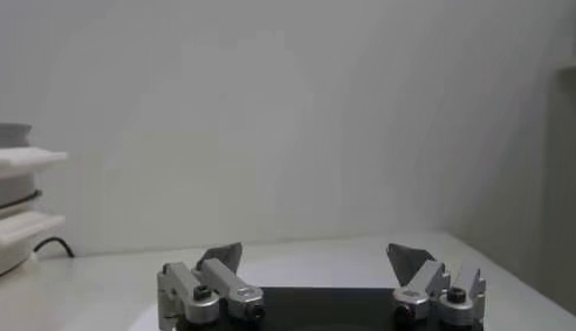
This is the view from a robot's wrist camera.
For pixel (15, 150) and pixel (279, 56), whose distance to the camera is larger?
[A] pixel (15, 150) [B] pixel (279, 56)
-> [B]
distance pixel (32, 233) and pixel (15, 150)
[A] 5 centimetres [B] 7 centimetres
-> [B]
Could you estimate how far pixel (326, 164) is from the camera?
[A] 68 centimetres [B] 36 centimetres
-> [A]
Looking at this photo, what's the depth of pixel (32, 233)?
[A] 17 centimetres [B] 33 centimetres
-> [B]
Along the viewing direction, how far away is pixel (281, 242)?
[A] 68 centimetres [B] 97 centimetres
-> [A]
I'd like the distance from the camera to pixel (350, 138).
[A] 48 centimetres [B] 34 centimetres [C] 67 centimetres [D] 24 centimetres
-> [C]
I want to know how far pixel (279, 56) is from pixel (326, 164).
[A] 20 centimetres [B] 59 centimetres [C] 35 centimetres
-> [A]
